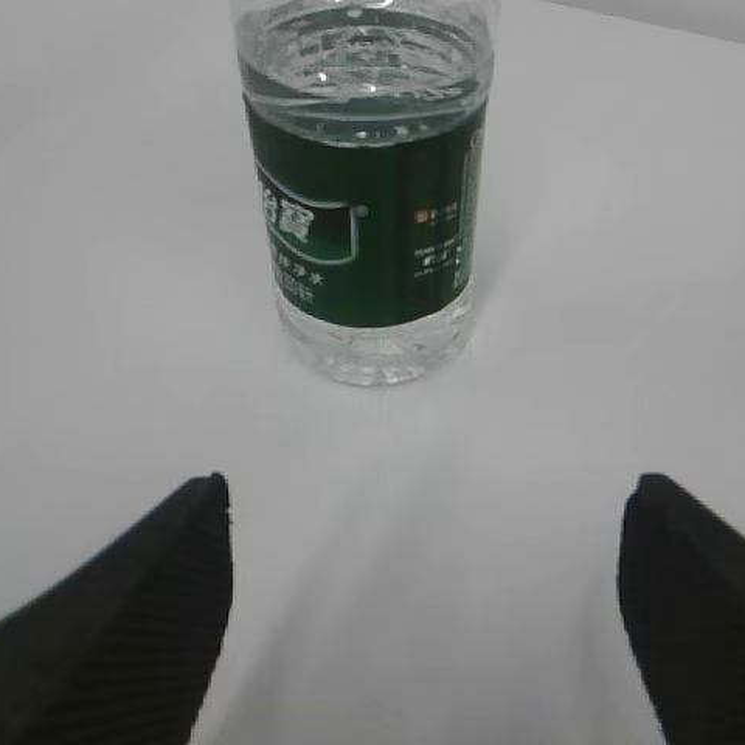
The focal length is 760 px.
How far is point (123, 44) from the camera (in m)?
0.37
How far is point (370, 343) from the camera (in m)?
0.21
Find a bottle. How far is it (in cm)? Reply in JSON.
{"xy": [367, 92], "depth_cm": 16.3}
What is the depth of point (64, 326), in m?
0.23
